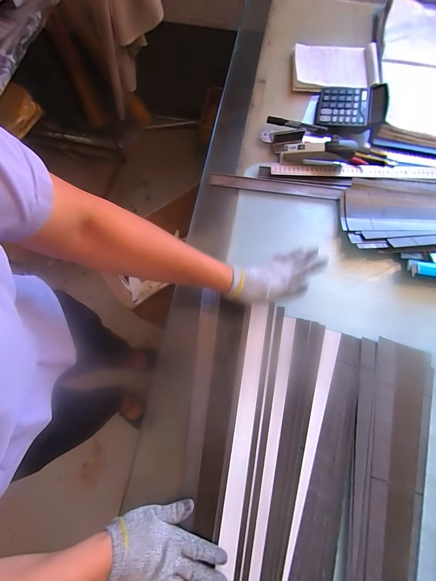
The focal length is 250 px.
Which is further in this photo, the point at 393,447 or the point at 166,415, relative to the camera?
the point at 166,415

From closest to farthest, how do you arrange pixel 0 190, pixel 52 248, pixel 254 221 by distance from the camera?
pixel 0 190 < pixel 52 248 < pixel 254 221

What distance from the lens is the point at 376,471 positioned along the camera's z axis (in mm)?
405

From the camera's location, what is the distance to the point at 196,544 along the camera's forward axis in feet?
1.185

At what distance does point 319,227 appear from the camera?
52.5cm

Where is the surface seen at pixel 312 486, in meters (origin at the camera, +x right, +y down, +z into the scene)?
(0.150, 0.309, 0.389)

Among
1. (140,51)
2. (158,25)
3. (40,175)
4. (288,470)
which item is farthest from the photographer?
(140,51)

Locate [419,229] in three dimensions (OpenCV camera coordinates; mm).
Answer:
(417, -127, 512)

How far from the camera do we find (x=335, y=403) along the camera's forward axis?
0.418m

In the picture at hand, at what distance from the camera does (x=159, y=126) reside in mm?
1604

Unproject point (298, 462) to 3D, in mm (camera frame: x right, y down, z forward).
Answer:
(128, 272, 390)

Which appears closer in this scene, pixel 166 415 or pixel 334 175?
pixel 334 175

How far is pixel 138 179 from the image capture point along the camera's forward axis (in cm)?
165.3

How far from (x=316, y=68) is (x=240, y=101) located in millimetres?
324

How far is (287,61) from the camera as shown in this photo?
69.1 cm

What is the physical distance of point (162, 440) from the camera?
103.8cm

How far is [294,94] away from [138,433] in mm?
1328

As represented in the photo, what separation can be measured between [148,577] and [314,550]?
0.240 m

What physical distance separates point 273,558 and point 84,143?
1943 mm

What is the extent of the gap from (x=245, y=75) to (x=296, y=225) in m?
0.674

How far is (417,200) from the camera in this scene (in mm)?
545

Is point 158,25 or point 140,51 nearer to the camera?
point 158,25

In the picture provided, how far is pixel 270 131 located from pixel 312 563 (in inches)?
31.97
